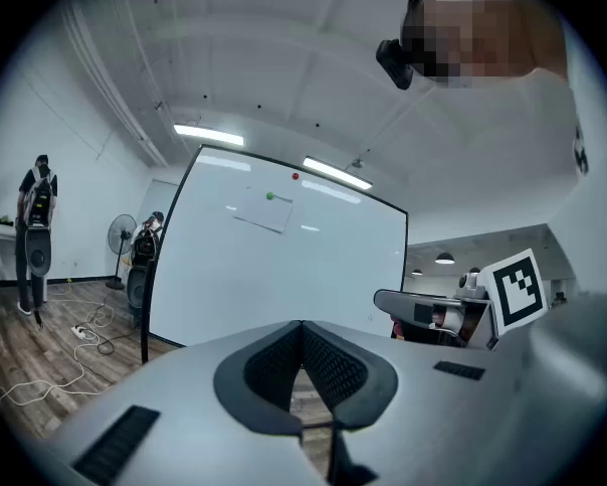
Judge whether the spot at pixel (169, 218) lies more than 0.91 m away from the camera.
Nope.
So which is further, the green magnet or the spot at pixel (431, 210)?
The spot at pixel (431, 210), by depth.
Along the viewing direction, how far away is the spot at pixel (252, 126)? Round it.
Close to 2.36 m.
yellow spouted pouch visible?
Nope.
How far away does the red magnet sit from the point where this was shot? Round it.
I'd estimate 0.66 m.
